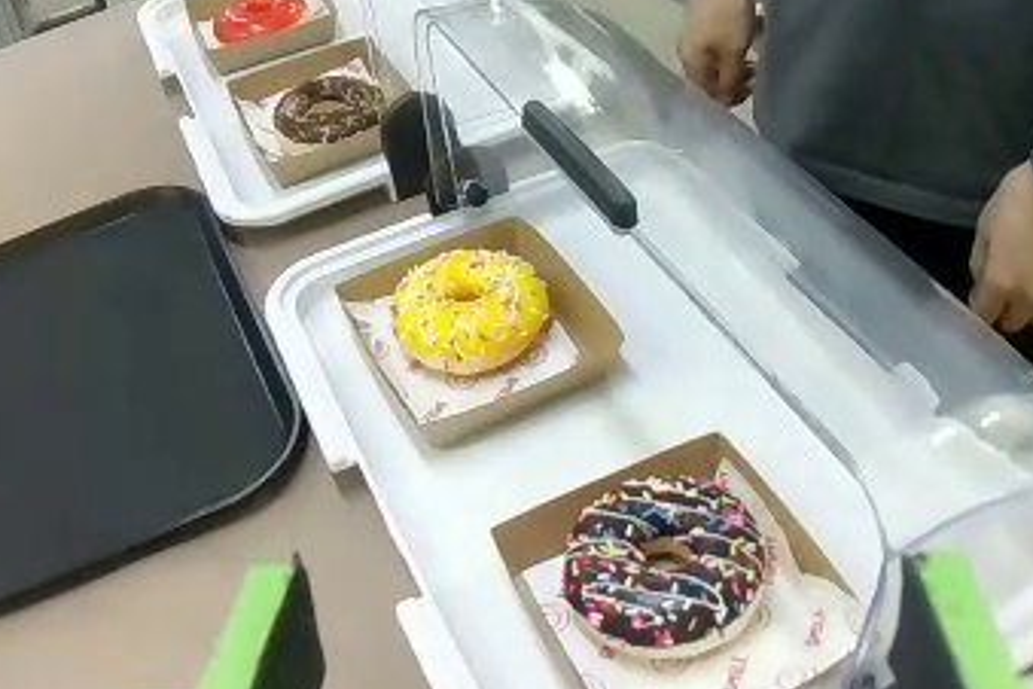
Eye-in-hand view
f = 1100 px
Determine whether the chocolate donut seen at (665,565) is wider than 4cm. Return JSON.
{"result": true}

